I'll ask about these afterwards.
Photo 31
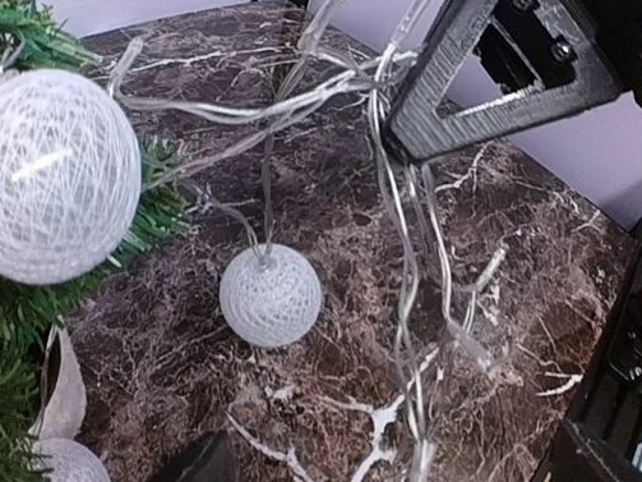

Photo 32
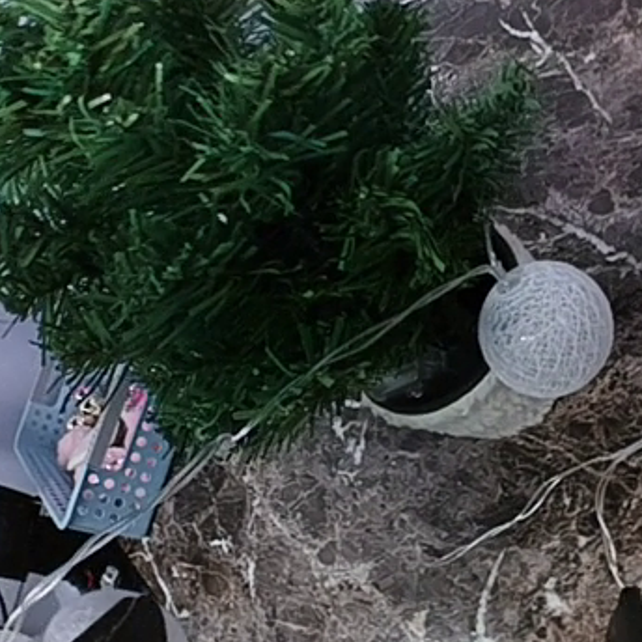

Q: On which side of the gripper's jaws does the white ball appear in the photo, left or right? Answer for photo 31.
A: Left.
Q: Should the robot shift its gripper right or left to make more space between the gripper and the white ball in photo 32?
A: Left.
